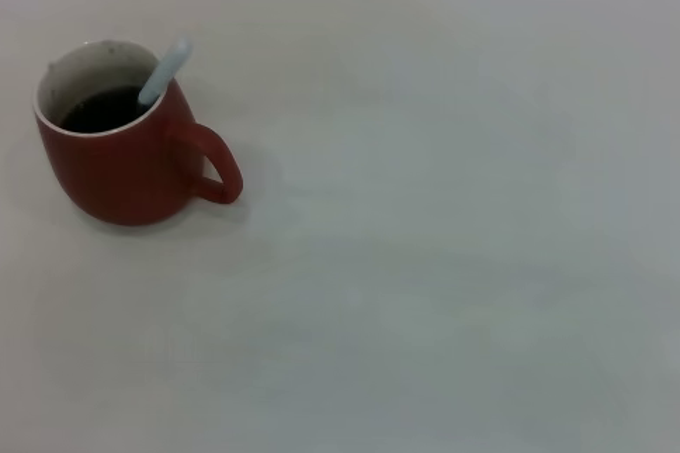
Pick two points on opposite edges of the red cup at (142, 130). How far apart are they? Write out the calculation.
Actual span ≈ 9.4 cm
Opposite edges: (68, 192), (184, 97)
Span in pixels = √((184 − 68)² + (192 − 97)²) = 150 px
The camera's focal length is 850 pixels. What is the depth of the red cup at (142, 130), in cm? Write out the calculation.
Distance = focal length × actual span / span in pixels = 850 × 9.4 / 150 = 53.3 cm
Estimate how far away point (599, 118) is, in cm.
61.6
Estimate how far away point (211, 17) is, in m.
0.663
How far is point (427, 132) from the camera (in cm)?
60.9
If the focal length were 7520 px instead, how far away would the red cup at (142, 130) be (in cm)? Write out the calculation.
Distance = focal length × actual span / span in pixels = 7520 × 9.4 / 150 = 471.3 cm
